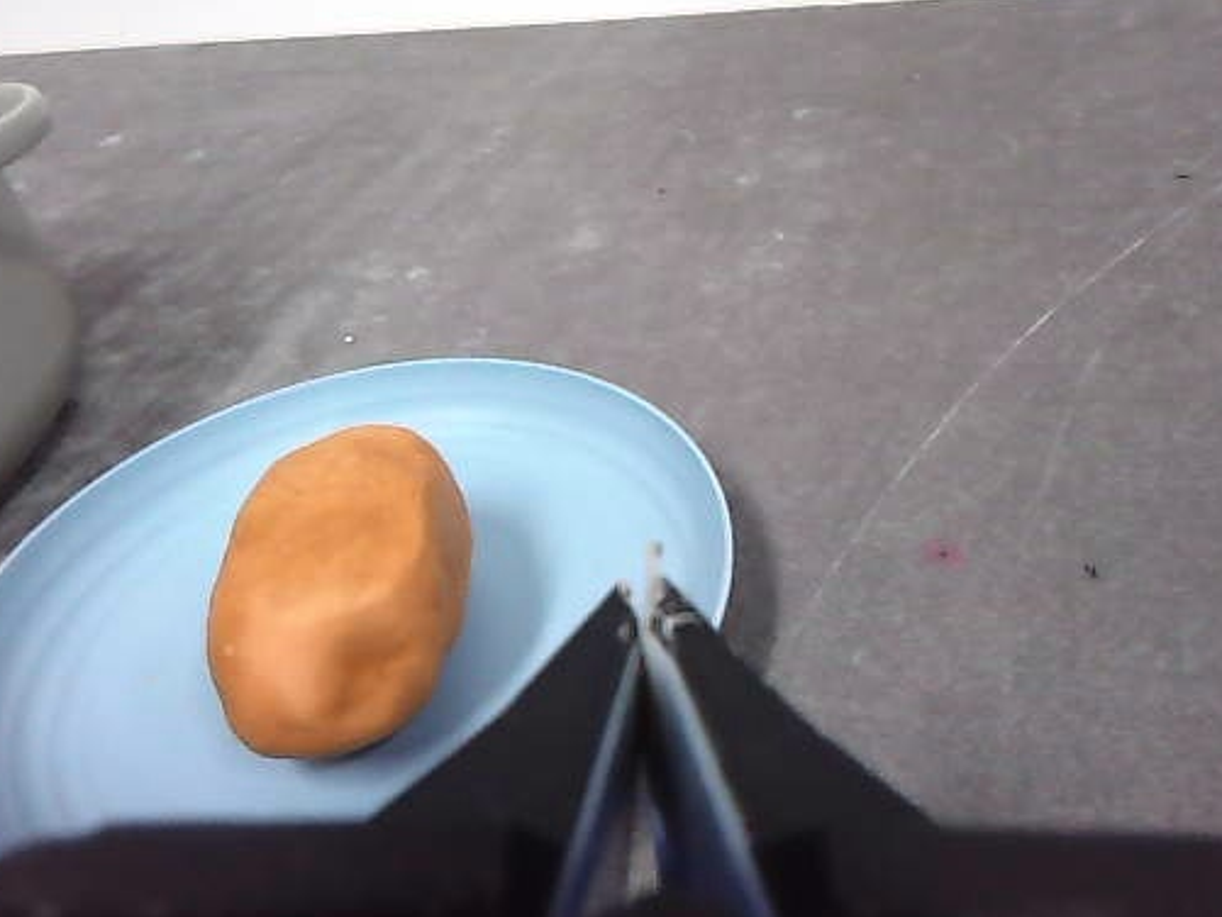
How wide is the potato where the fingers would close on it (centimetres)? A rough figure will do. 6cm.
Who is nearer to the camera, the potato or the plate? The potato.
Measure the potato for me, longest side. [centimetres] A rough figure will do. 8cm.
